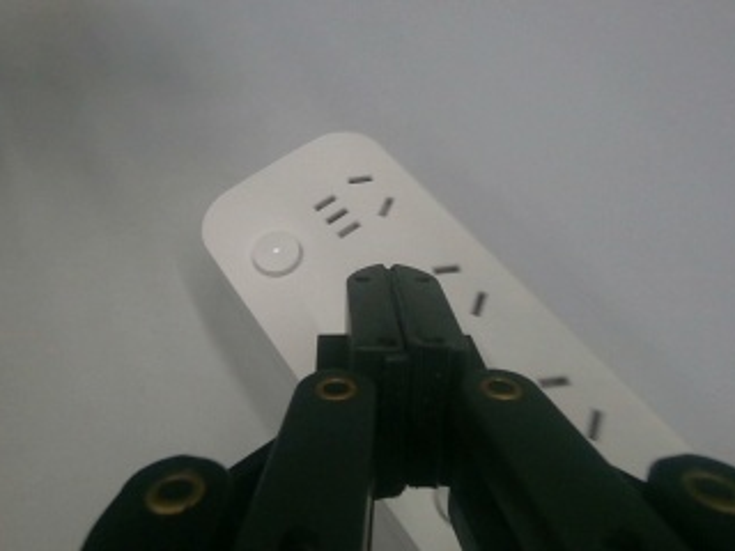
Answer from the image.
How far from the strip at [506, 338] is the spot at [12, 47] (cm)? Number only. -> 28.1
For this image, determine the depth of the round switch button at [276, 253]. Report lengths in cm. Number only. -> 15.1
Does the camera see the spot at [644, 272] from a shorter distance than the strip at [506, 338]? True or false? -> False
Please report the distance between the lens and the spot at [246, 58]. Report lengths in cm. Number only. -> 23.8
